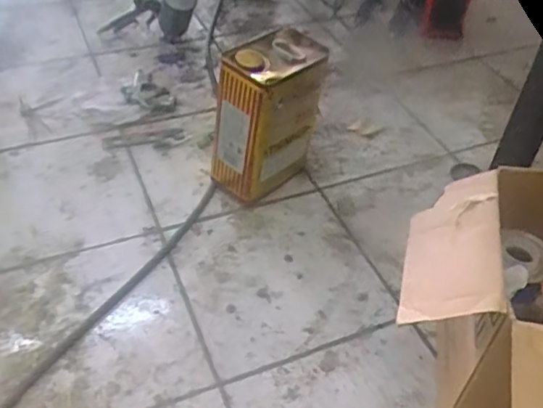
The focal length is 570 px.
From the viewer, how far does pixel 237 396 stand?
2.472ft

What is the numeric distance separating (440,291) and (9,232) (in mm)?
721

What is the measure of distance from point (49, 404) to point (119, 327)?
0.447 feet

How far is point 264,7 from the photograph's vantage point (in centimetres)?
176.0

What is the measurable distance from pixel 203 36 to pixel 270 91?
793 mm

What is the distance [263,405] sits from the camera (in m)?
0.748

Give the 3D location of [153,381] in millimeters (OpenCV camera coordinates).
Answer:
(-159, 238, 765)

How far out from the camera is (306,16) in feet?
5.463

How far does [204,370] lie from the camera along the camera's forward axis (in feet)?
2.571

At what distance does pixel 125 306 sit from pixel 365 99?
0.784 meters

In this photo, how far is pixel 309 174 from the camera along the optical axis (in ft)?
3.655

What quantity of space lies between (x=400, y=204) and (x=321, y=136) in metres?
0.245

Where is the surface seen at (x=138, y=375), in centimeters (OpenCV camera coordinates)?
(-17.9, 23.2, 77.0)

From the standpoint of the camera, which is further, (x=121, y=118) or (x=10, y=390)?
(x=121, y=118)

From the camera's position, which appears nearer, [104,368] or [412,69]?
[104,368]

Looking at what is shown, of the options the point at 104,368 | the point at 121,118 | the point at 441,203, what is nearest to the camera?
the point at 441,203

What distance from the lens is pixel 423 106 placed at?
138.5cm

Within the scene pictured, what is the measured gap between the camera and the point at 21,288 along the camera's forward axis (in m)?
0.868

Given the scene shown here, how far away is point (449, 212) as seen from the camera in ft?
2.217

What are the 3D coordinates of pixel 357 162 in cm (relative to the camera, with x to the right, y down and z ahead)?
(17.7, -8.4, 117.1)

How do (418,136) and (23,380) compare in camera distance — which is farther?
(418,136)

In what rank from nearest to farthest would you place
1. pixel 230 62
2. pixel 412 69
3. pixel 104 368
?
pixel 104 368, pixel 230 62, pixel 412 69

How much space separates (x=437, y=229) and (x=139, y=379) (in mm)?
437
